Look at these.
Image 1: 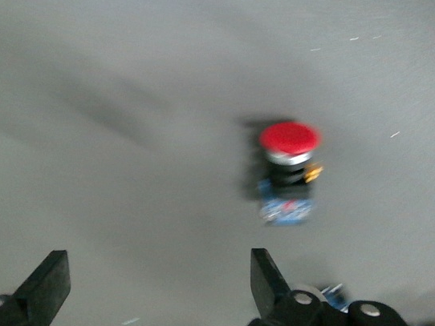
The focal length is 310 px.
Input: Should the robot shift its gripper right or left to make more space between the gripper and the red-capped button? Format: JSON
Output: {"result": "left"}
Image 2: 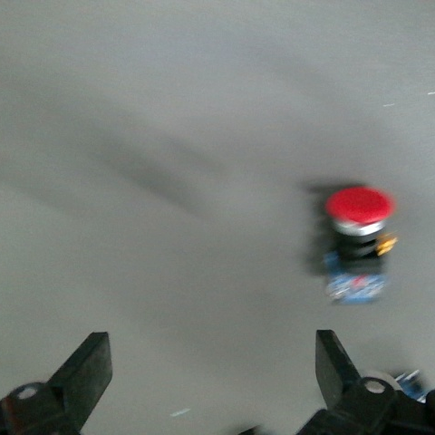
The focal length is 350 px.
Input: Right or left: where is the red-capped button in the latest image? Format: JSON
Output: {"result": "right"}
